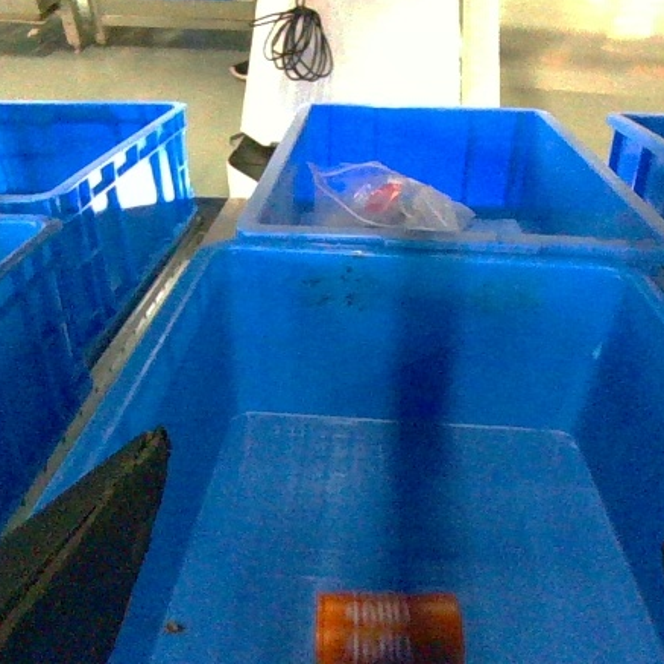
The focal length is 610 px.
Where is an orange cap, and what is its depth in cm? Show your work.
Position in the image: (362, 626)
Edge pixels: (316, 628), (462, 628)
Size in the image = 462 - 316 = 146 px
True size ≈ 7.5 cm
Depth = focal length * true size / size in the image = 610 * 7.5 / 146 = 31.3 cm
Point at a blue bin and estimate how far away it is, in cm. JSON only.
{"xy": [511, 163], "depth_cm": 89.4}
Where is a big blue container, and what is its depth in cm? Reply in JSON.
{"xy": [411, 421], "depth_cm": 51.8}
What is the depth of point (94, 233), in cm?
60.3
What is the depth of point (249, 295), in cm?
46.8
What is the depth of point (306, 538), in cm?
42.2
